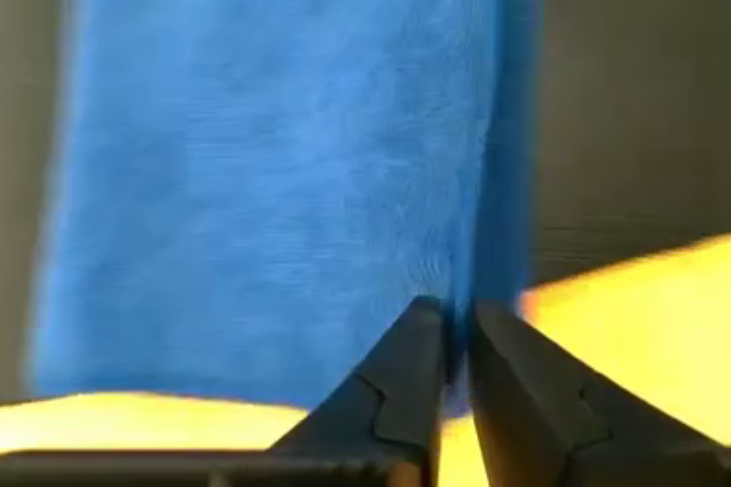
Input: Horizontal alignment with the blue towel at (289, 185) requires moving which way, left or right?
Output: left
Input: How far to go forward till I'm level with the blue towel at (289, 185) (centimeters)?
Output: 6.6 cm
